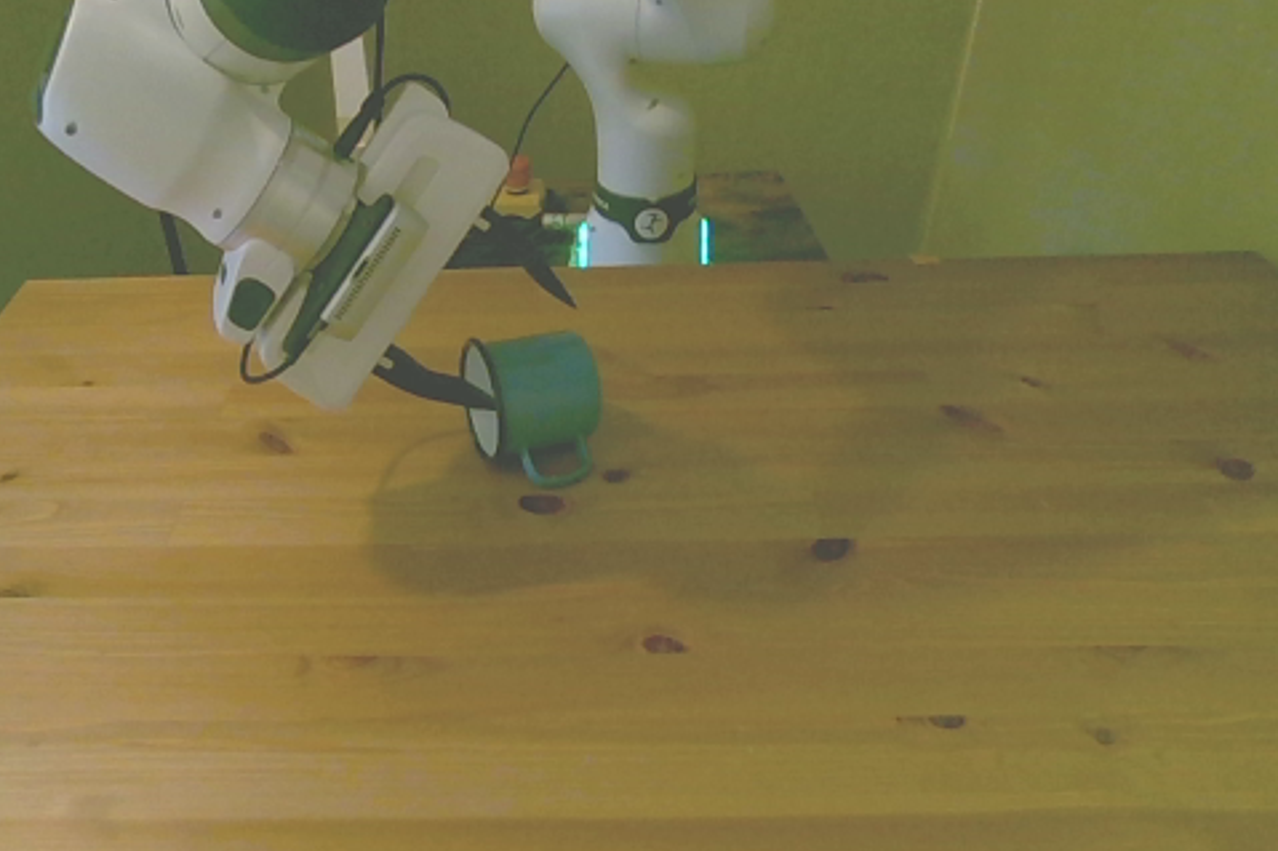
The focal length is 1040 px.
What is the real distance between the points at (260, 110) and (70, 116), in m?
0.102
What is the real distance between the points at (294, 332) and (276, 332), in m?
0.018
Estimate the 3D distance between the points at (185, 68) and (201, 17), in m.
0.030
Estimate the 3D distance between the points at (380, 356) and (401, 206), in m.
0.100
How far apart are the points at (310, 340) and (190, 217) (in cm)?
10.7
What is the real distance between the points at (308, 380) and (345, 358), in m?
0.027
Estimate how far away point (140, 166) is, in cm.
55.7
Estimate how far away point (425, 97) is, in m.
0.623
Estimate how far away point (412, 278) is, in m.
0.648
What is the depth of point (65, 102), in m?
0.538
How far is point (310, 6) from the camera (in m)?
0.510
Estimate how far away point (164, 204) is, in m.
0.579
